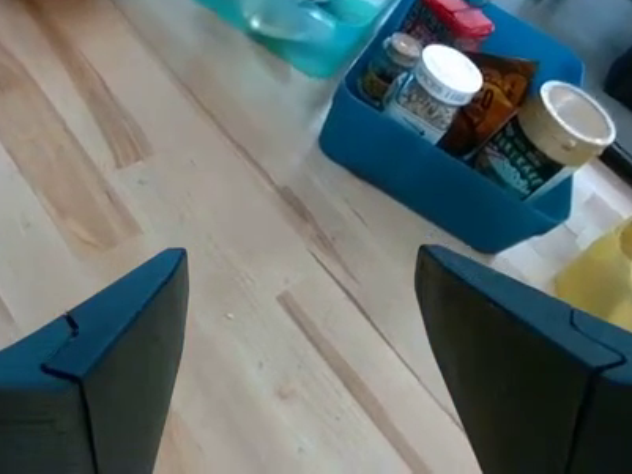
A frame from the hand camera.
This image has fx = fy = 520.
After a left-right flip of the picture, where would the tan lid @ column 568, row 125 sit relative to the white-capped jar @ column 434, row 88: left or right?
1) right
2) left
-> 2
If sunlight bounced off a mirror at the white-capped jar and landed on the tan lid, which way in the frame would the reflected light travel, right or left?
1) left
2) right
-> 2
